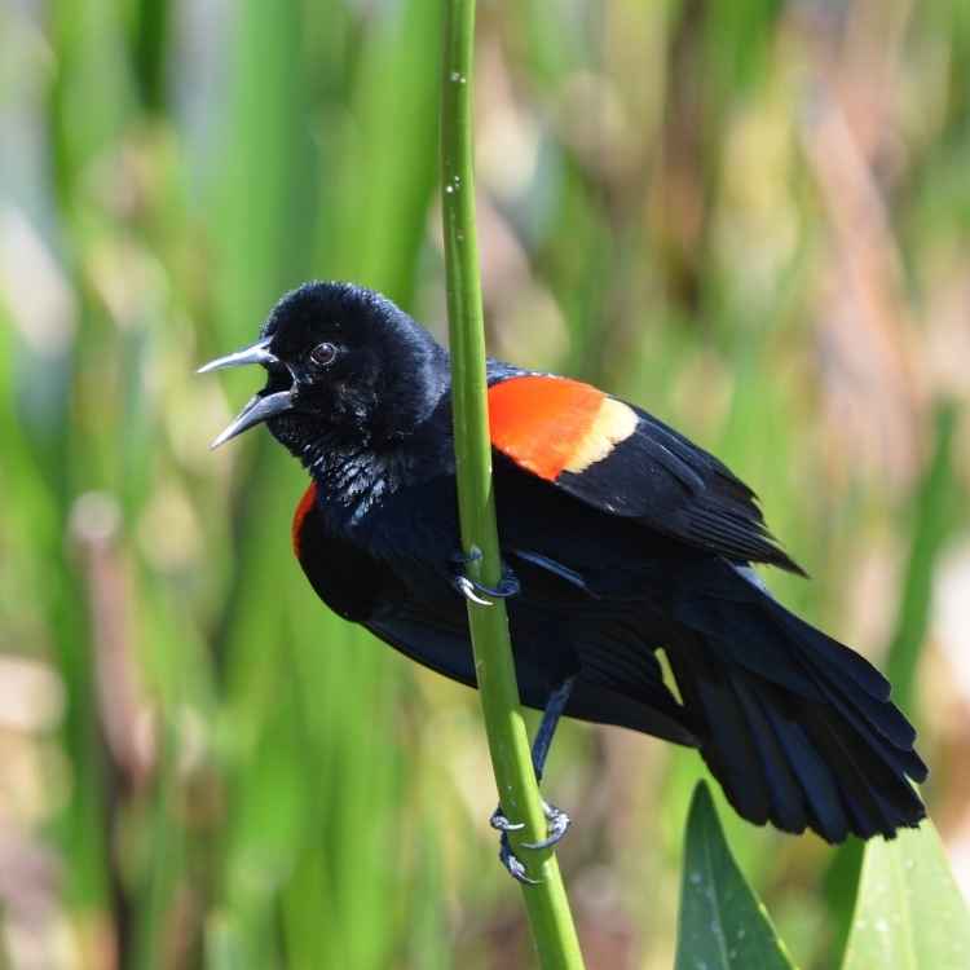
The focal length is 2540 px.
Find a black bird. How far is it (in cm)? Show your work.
Pixel: (574, 563)
Edge pixels: (254, 345), (921, 806)
Size in pixels = √((921 - 254)² + (806 - 345)²) = 811 px
True size ≈ 19.0 cm
Distance from the camera = focal length · true size / size in pixels = 2540 · 19.0 / 811 = 59.5 cm
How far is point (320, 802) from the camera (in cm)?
78.1
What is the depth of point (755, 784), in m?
0.616
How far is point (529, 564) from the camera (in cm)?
58.5
